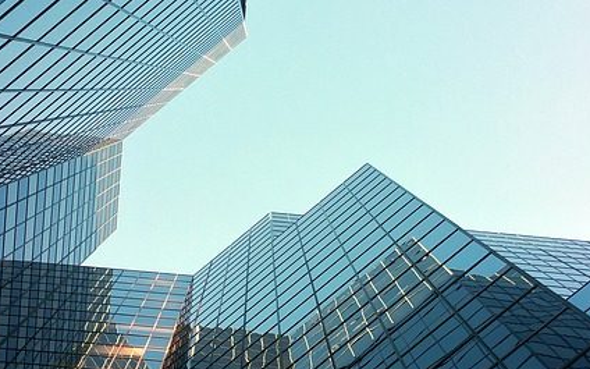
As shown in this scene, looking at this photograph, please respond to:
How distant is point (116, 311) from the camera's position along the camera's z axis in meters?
48.2

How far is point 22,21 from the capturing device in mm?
17479

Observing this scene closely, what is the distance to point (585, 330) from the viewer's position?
18.2m

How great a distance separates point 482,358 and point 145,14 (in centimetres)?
1939

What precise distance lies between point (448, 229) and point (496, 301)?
8096mm

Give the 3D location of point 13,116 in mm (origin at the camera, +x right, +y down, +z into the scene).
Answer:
(-10857, -2630, 24657)

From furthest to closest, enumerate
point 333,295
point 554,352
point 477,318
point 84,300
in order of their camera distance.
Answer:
point 84,300
point 333,295
point 477,318
point 554,352

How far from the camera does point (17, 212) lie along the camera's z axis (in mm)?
33835

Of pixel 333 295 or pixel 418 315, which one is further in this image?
pixel 333 295

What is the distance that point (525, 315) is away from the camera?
19.3 metres

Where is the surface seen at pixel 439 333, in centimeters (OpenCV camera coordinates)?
(463, 478, 2075)

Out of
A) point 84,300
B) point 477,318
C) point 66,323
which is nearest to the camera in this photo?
point 477,318

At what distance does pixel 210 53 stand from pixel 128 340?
33.9 m

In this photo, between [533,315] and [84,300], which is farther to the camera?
[84,300]

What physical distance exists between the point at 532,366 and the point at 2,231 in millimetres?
25963

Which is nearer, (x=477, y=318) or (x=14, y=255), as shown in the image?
(x=477, y=318)

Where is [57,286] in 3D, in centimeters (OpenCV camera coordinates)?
(-1534, 656, 4166)

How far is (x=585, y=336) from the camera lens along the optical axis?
17.8 m

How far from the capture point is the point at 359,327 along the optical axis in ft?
81.3

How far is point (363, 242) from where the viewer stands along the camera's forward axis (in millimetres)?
34222

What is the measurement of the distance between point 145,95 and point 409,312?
32.6 metres

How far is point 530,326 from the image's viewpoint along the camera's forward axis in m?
18.5

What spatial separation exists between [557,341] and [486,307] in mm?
3056
